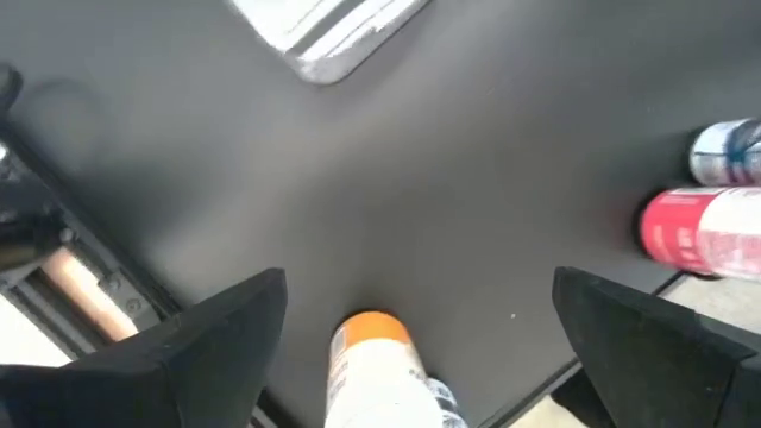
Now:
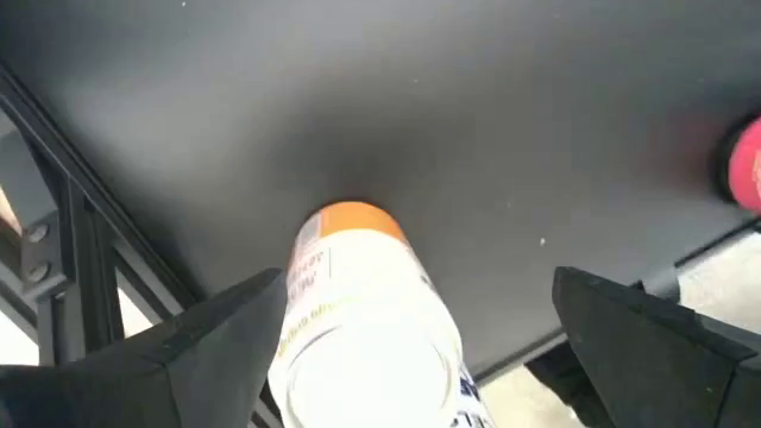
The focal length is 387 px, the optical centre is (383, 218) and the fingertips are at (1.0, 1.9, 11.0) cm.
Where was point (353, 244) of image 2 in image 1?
[369, 354]
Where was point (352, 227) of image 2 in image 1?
[368, 338]
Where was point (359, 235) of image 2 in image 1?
[373, 345]
